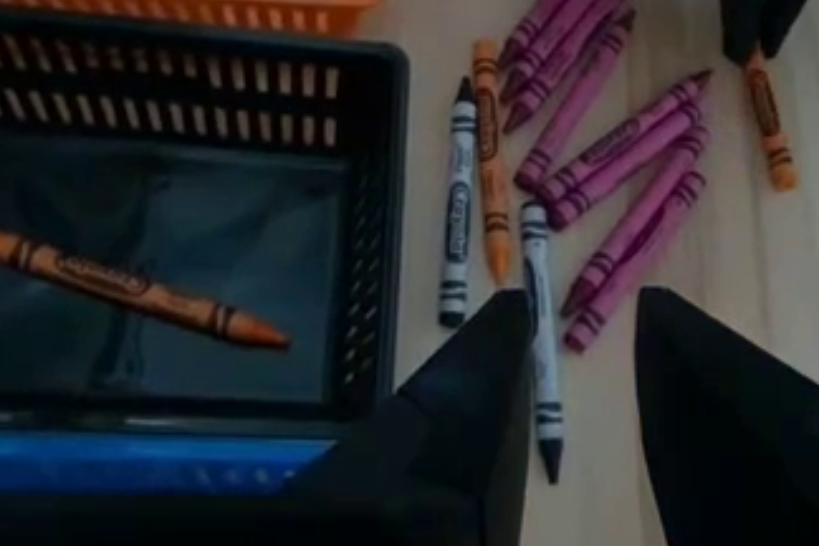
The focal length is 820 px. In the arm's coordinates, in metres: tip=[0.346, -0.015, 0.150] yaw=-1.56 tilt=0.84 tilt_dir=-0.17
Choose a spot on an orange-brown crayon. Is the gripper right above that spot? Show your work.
Orange-brown crayon: at (135, 289)
Spot straight below the gripper: (439, 477)
Offset right in the image ≈ -0.093 m
Offset up in the image ≈ 0.049 m
Image right, in the arm's axes = (cos(yaw), sin(yaw)) = (cos(-1.56), sin(-1.56)) = (0.011, -1.000)
Image up, in the arm's axes = (-sin(yaw), cos(yaw)) = (1.000, 0.011)
Move = offset right × image right + offset up × image up = -0.093 × (0.011, -1.000) + 0.049 × (1.000, 0.011) = (0.048, 0.094) m
New position = tip + move = (0.346, -0.015) + (0.048, 0.094) = (0.394, 0.079) m
Length of the move = √(0.048² + 0.094²) = 0.106 m
Lined up (within 0.02 m)? 0.106 ≥ 0.02, so no
